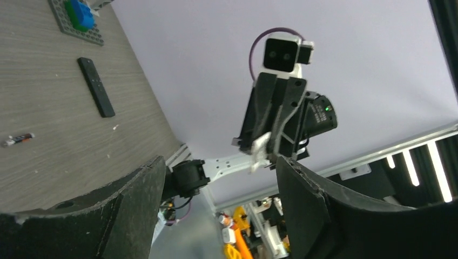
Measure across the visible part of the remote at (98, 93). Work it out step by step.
Actual span ≈ 15.2 cm
Endpoints: (83, 57), (108, 116)
Apparent span = sqrt((108 - 83)^2 + (116 - 57)^2) = 64 px
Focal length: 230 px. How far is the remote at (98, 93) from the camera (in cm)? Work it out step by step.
Depth = focal length * actual span / apparent span = 230 * 15.2 / 64 = 54.6 cm
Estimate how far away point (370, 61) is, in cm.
76.3
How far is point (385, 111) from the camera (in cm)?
79.2
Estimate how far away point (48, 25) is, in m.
0.499
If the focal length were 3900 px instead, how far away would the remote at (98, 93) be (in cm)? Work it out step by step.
Depth = focal length * actual span / apparent span = 3900 * 15.2 / 64 = 926.2 cm
